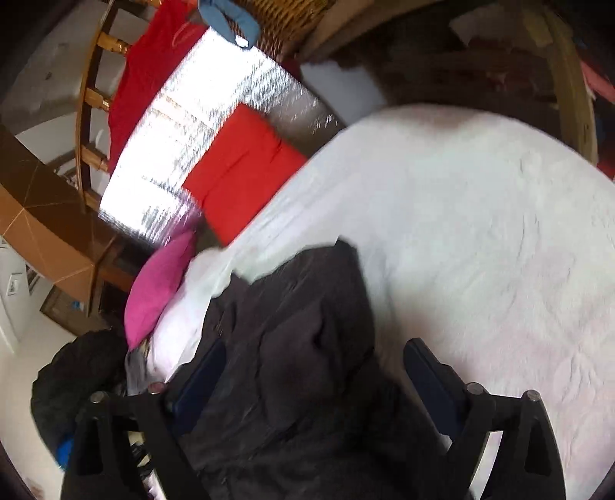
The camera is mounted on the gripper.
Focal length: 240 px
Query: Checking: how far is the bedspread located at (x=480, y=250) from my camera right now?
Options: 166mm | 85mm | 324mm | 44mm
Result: 166mm
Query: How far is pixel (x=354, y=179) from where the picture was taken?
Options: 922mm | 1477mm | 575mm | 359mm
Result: 359mm
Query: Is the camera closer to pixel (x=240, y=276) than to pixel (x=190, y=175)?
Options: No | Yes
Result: Yes
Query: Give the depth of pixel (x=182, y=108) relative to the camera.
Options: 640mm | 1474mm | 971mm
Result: 640mm
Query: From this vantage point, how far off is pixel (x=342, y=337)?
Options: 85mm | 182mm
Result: 182mm
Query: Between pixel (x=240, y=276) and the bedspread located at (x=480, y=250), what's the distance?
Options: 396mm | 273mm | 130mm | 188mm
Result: 396mm
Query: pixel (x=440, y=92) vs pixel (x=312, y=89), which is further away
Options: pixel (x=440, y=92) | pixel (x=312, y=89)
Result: pixel (x=312, y=89)
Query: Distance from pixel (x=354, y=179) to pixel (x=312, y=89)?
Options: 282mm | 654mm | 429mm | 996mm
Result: 654mm
